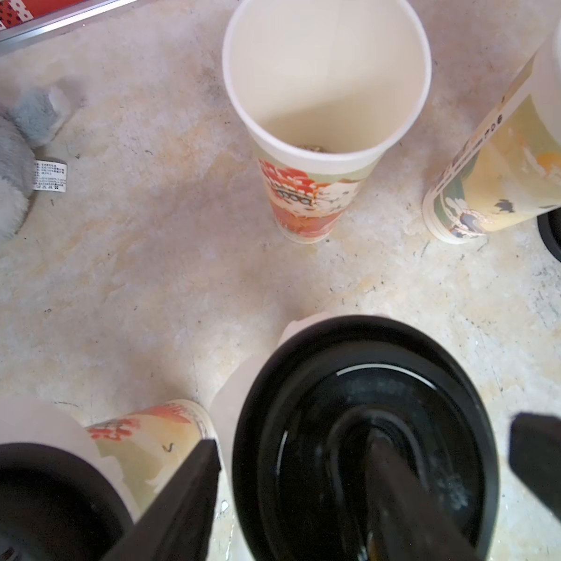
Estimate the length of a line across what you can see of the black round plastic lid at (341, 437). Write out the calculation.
Physical size ≈ 7.8 cm
Edges: (235, 439), (492, 436)
Size in the image = sqrt((492 - 235)^2 + (439 - 436)^2) = 257 px
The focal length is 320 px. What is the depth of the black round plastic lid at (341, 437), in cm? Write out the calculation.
Distance = focal length * physical size / size in the image = 320 * 7.8 / 257 = 9.7 cm
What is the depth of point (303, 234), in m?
0.259
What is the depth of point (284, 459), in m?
0.093
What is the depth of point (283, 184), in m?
0.171
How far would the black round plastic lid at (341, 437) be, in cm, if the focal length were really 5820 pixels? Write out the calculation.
Distance = focal length * physical size / size in the image = 5820 * 7.8 / 257 = 176.6 cm
